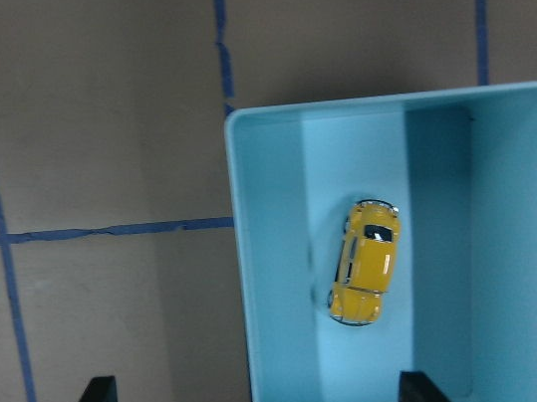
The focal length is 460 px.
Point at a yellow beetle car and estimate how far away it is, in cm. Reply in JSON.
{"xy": [372, 228], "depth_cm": 41.6}
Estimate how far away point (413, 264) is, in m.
0.454
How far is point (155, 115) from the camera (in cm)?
43.7
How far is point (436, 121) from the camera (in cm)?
42.9
